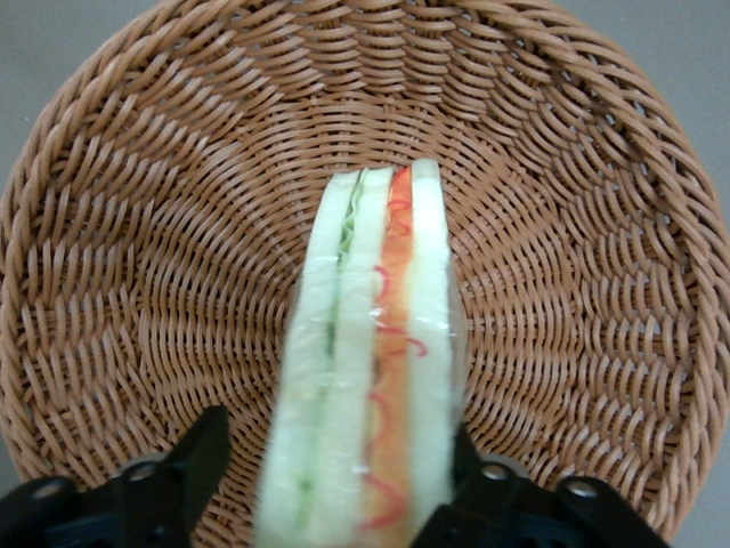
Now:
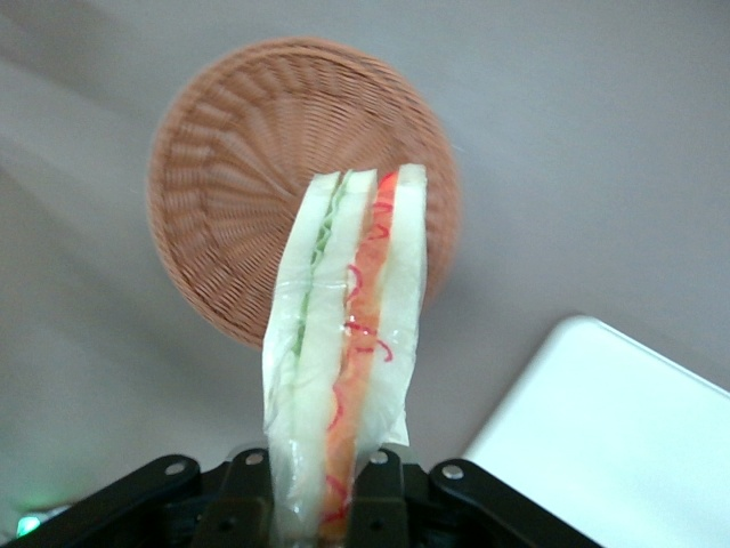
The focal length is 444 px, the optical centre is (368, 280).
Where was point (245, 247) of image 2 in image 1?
[200, 381]
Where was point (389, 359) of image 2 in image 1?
moved
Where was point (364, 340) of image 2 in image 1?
moved
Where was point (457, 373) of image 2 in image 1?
out of view
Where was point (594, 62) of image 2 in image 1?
out of view
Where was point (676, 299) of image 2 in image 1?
out of view
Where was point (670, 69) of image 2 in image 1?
out of view
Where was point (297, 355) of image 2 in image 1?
moved
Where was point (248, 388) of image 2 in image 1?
out of view
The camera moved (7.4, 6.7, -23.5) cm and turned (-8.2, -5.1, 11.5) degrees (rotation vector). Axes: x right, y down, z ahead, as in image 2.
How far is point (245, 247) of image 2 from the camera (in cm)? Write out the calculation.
In image 1: (200, 381)
Lens distortion: small
Without the rotation = (200, 381) rotated by (8.2, 5.1, -11.5) degrees = (263, 340)
Shift in y = 340 − 247 = 93 px
Pixels from centre = 340 − 280 = 60 px
Depth = (focal length × move down − pixels from centre × move ahead) / shift = (444 × 6.7 − 60 × (-23.5)) / 93 = (2974.8 − (-1410)) / 93 = 4384.8 / 93 = 47.1 cm
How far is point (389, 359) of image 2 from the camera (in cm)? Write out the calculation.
In image 1: it moved, so can't triangulate
Estimated depth ≈ 12.9 cm
